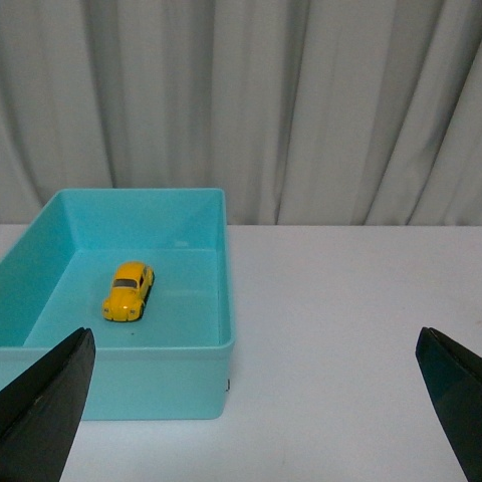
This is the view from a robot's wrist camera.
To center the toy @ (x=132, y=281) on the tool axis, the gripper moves 0.105 meters left and 0.204 meters down.
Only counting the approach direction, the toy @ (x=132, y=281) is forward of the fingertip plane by 0.313 meters.
